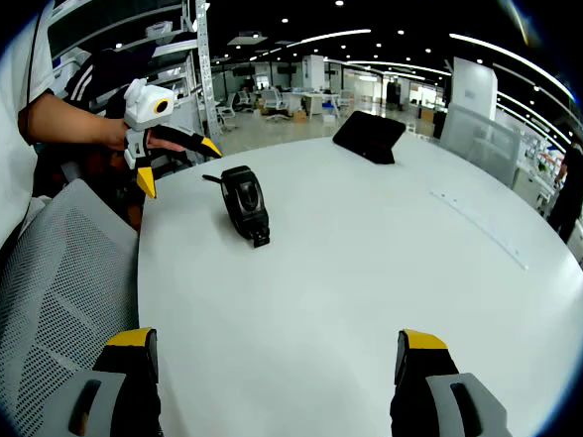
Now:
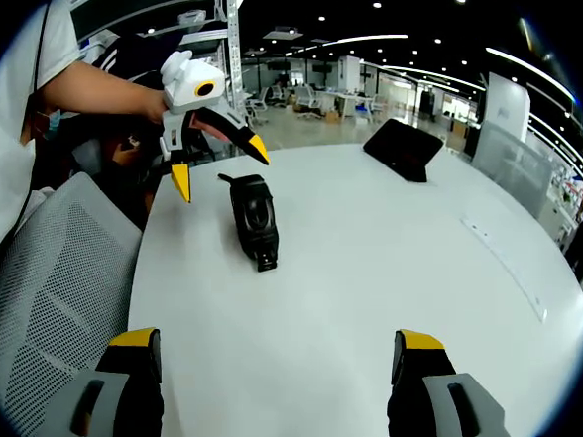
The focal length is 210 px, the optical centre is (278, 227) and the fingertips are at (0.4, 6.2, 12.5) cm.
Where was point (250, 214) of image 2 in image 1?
[243, 196]
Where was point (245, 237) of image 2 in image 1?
[239, 218]
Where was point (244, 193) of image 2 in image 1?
[234, 181]
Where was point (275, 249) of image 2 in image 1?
[267, 226]
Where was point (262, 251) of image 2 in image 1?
[255, 229]
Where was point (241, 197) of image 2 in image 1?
[232, 184]
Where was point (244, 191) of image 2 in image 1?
[234, 179]
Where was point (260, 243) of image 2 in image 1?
[252, 222]
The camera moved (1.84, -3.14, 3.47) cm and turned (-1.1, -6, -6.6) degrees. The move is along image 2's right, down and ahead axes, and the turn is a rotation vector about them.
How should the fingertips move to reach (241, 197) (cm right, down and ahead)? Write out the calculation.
Same point in image 1: (232, 184)
Lens distortion: small
With the camera's turn undone = (232, 184) rotated by (1.1, 6, 6.6) degrees = (260, 177)
Shift in y = 177 - 197 = -20 px
Pixels from centre = 177 - 227 = -50 px
Depth = (focal length · move down - pixels from centre · move ahead) / shift = (210 · (-3.14) - (-50) · 3.47) / (-20) = (-659.4 - (-173.5)) / (-20) = -485.9 / (-20) = 24.3 cm
Right of the camera = (x - centre x) · depth / focal length = (241 - 278) · 24.3 / 210 = -4.3 cm
Down from the camera = (y - centre y) · depth / focal length = (197 - 227) · 24.3 / 210 = -3.5 cm
Offset = (right, down, depth) - fingertips = (-4.3, -3.5, 24.3) - (0.4, 6.2, 12.5) = (-4.7, -9.7, 11.8) cm
Would the fingertips close on that exact spot? no
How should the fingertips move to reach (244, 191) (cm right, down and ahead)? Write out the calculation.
Same point in image 1: (234, 179)
Lens distortion: small
With the camera's turn undone = (234, 179) rotated by (1.1, 6, 6.6) degrees = (262, 172)
Shift in y = 172 - 191 = -19 px
Pixels from centre = 172 - 227 = -55 px
Depth = (focal length · move down - pixels from centre · move ahead) / shift = (210 · (-3.14) - (-55) · 3.47) / (-19) = (-659.4 - (-190.85)) / (-19) = -468.55 / (-19) = 24.7 cm
Right of the camera = (x - centre x) · depth / focal length = (244 - 278) · 24.7 / 210 = -4.0 cm
Down from the camera = (y - centre y) · depth / focal length = (191 - 227) · 24.7 / 210 = -4.2 cm
Offset = (right, down, depth) - fingertips = (-4.0, -4.2, 24.7) - (0.4, 6.2, 12.5) = (-4.4, -10.4, 12.2) cm
Would the fingertips close on that exact spot? no
